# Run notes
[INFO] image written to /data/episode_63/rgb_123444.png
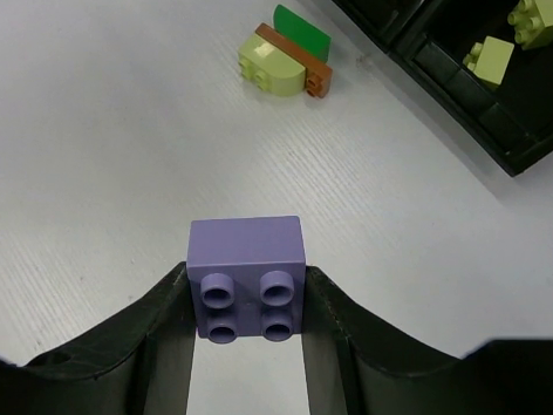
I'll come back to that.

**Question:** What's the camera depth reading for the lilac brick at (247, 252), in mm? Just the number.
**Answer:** 127

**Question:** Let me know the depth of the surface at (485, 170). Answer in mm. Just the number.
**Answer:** 337

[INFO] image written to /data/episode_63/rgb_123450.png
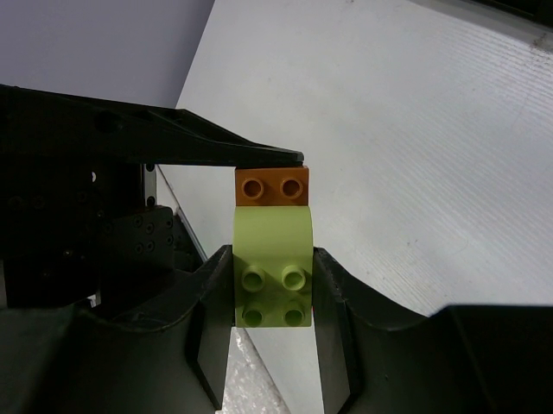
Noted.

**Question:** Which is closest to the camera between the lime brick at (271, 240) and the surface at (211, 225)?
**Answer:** lime brick at (271, 240)

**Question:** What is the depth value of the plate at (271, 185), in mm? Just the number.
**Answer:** 143

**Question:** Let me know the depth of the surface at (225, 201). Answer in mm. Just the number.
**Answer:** 526

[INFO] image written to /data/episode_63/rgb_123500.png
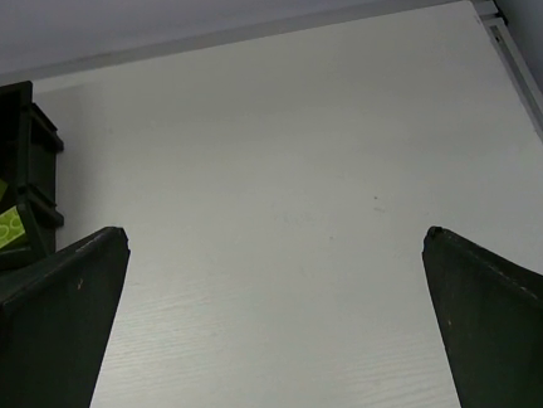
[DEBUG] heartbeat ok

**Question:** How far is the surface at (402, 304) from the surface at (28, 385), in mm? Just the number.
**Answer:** 378

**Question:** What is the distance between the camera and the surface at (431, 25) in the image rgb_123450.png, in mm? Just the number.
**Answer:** 299

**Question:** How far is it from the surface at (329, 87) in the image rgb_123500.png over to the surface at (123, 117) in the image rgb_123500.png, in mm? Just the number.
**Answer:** 230

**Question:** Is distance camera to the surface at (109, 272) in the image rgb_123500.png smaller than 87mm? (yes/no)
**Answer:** no

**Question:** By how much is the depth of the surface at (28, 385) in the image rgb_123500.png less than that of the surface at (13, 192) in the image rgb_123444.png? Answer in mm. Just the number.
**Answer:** 245

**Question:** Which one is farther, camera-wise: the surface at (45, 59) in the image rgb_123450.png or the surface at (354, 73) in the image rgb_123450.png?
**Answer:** surface at (45, 59) in the image rgb_123450.png

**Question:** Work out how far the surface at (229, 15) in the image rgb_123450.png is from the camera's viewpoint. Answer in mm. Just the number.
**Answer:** 534

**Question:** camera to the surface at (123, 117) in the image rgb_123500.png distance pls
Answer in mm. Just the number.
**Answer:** 543

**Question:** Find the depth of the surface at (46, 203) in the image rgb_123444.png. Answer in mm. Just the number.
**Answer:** 339

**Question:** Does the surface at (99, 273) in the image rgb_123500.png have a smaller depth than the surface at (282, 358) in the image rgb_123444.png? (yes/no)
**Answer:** yes

